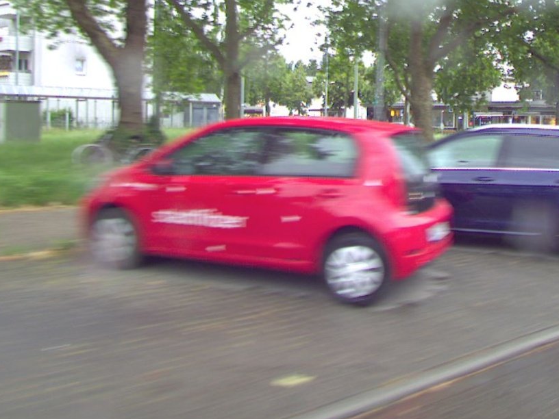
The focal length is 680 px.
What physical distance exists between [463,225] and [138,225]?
3734mm

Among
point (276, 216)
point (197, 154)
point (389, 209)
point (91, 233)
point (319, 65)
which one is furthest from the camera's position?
point (319, 65)

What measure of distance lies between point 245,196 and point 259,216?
0.21 m

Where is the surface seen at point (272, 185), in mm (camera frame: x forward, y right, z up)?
(5789, -54, 205)

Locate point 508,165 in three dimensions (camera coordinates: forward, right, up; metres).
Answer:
(7.67, 2.64, 0.48)

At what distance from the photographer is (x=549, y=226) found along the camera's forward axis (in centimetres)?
755

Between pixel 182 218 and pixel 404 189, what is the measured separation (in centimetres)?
204

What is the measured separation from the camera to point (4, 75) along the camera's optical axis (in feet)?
173

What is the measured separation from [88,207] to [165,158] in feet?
3.36

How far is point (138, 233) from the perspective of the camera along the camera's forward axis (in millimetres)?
6474

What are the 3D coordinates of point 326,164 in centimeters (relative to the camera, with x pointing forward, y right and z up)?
(578, 40, 37)

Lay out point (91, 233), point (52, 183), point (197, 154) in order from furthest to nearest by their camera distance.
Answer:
point (52, 183) > point (91, 233) > point (197, 154)

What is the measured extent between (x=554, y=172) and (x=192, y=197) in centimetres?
412

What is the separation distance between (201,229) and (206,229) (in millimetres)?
48

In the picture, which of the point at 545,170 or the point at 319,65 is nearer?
the point at 545,170

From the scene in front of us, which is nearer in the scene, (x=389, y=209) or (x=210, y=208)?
(x=389, y=209)

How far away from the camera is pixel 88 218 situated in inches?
263

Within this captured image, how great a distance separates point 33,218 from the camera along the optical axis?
8.95m

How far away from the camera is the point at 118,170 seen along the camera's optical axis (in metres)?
6.57

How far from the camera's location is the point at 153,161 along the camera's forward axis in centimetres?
635

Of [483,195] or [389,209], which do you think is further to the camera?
[483,195]

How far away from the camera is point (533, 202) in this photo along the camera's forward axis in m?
7.60

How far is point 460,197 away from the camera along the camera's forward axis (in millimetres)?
7839
